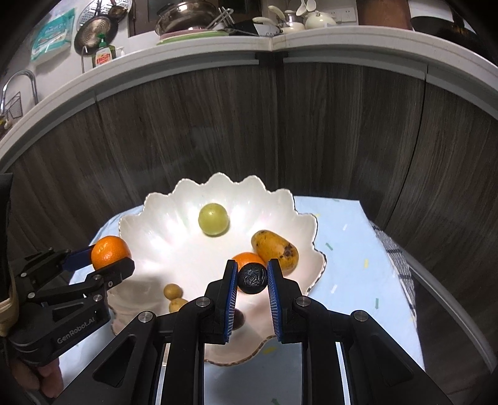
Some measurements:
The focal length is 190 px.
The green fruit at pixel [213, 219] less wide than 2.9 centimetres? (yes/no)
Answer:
no
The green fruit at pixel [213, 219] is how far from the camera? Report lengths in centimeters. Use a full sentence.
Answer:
The green fruit at pixel [213, 219] is at a depth of 27.5 centimetres.
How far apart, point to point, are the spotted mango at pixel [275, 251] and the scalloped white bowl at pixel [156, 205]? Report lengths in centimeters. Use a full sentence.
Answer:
The straight-line distance between the spotted mango at pixel [275, 251] and the scalloped white bowl at pixel [156, 205] is 20.8 centimetres.
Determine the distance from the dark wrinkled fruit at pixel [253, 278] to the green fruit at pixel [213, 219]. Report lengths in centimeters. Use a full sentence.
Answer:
The actual distance between the dark wrinkled fruit at pixel [253, 278] and the green fruit at pixel [213, 219] is close to 17.8 centimetres.
